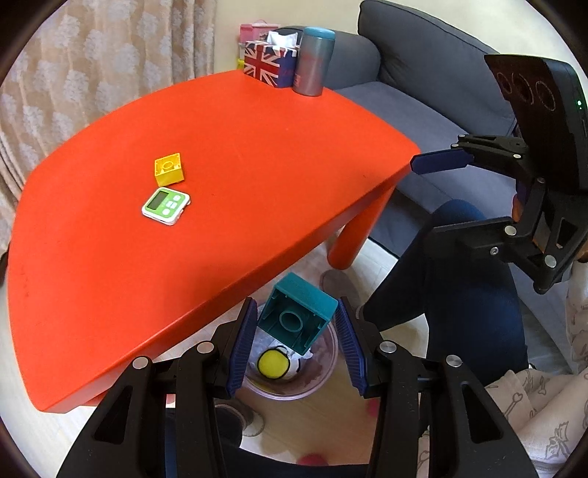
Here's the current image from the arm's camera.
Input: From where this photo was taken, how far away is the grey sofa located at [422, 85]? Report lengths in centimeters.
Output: 64.2
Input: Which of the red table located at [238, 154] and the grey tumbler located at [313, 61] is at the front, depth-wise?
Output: red table
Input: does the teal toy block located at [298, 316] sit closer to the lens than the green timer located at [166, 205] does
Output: yes
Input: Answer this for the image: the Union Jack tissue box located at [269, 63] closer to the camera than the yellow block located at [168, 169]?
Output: no
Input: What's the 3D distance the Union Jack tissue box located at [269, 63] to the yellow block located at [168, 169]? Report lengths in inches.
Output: 14.2
